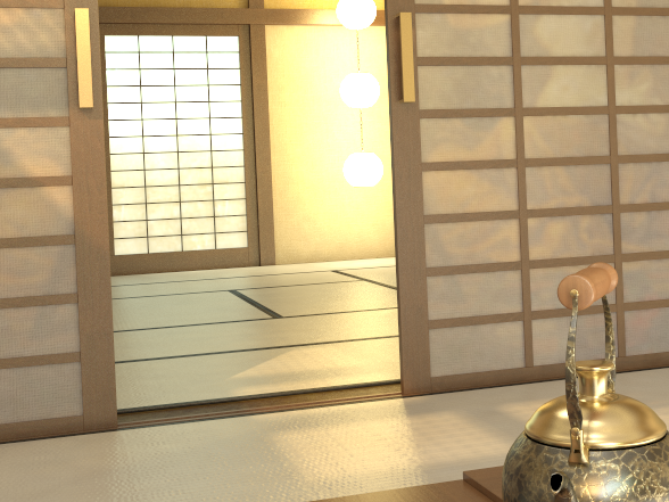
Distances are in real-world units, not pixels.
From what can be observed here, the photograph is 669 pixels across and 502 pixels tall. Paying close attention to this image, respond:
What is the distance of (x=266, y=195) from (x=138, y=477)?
681 centimetres

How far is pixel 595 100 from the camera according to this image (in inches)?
141

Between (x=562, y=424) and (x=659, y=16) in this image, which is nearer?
(x=562, y=424)

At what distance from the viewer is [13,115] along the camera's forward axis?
3093mm

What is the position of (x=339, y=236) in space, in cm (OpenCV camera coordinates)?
(5, -14, 959)

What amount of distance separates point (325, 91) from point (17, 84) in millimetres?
6537

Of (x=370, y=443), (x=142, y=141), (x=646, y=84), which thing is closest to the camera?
(x=370, y=443)

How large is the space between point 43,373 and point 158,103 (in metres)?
6.23

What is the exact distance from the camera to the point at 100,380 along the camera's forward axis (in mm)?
3191

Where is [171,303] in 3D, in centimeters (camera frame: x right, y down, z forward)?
(-104, 33, 660)

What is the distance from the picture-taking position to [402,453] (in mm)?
2704

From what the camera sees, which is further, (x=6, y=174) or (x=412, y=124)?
(x=412, y=124)

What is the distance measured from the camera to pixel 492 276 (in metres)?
3.51

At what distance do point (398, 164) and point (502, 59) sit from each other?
534 mm

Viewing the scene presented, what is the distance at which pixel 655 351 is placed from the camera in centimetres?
370

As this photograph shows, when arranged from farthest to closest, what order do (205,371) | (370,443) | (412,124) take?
(205,371) > (412,124) > (370,443)

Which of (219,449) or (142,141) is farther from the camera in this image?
(142,141)

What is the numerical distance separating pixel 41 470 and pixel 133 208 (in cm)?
651

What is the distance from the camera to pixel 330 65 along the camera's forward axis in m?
9.49

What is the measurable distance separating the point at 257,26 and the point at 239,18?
0.59 feet

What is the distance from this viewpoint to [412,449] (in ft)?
9.00

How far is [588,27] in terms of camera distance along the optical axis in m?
3.56

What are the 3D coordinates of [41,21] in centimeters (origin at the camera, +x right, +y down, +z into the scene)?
(-89, -70, 310)
